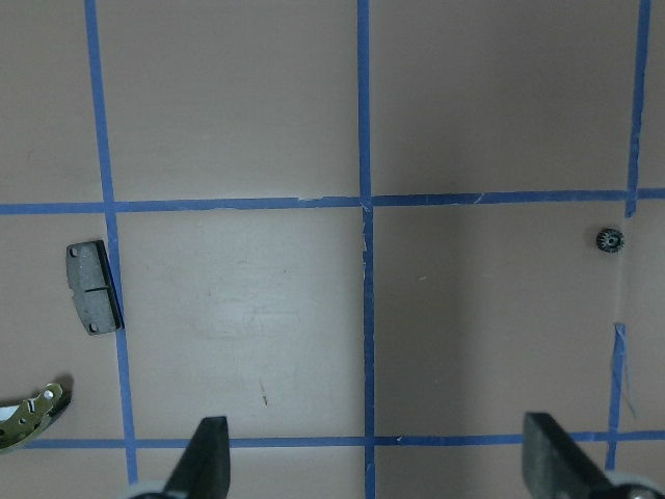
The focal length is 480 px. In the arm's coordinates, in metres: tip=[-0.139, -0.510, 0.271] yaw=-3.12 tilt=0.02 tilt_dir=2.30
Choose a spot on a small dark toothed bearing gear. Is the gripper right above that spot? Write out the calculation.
Small dark toothed bearing gear: at (610, 239)
Spot straight below the gripper: (346, 272)
Error right in the picture ≈ 0.244 m
Error up in the picture ≈ 0.026 m
Picture right, in the arm's axes = (cos(yaw), sin(yaw)) = (cos(-3.12), sin(-3.12)) = (-1.000, -0.022)
Picture up, in the arm's axes = (-sin(yaw), cos(yaw)) = (0.022, -1.000)
Move = error right × picture right + error up × picture up = 0.244 × (-1.000, -0.022) + 0.026 × (0.022, -1.000) = (-0.243, -0.031) m
Goal = tip + move = (-0.139, -0.510) + (-0.243, -0.031) = (-0.382, -0.541) m
Length of the move = √((-0.243)² + (-0.031)²) = 0.245 m
Lined up (within 0.02 m)? 0.245 ≥ 0.02, so no
